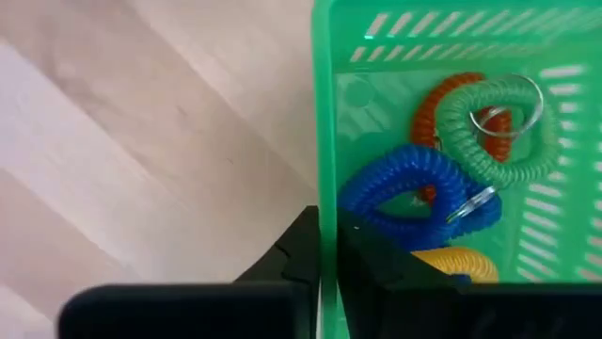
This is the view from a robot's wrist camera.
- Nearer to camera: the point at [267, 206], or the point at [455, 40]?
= point at [455, 40]
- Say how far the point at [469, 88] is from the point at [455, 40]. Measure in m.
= 0.021
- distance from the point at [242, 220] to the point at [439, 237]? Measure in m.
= 0.087
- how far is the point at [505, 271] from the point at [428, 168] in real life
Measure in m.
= 0.086
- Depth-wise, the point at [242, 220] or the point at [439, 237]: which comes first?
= point at [439, 237]
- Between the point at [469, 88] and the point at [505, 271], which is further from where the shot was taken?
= point at [505, 271]
